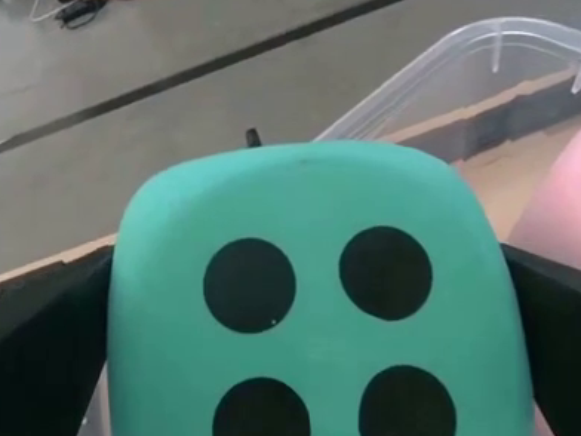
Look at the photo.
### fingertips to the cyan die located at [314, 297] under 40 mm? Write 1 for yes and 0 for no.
1

